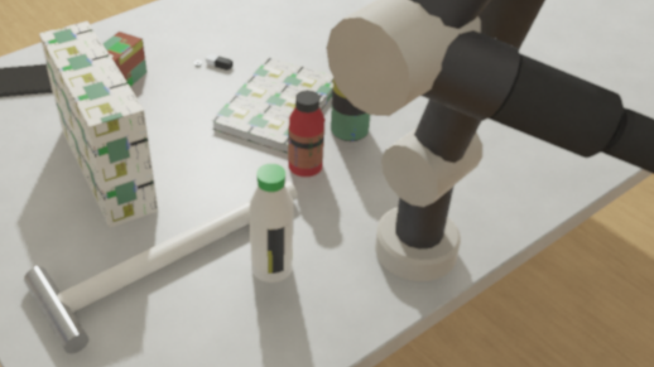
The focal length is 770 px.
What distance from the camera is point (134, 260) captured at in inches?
32.72

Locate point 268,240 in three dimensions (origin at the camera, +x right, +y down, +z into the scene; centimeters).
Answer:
(-6.2, 6.0, 80.6)

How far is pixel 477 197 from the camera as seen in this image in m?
0.97

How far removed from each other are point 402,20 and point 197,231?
1.511ft

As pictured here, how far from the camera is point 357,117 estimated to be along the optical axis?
100.7 centimetres

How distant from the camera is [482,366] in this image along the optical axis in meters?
1.53

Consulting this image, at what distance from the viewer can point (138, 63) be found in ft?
3.64

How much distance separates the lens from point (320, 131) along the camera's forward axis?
0.94 meters

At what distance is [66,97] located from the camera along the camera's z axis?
88.4 centimetres

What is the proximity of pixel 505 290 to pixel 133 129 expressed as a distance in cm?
107.3

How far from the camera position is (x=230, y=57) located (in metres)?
1.18

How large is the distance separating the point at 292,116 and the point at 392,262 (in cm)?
21.8

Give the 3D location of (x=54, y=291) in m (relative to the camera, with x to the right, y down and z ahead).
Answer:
(-0.289, 0.116, 0.794)

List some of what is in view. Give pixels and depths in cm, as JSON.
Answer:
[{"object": "hammer", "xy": [124, 274], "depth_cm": 82.0}, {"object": "phone", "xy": [6, 82], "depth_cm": 109.4}, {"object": "book", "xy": [270, 102], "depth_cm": 106.9}, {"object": "box", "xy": [101, 122], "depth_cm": 80.0}]

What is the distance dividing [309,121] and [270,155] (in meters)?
0.11
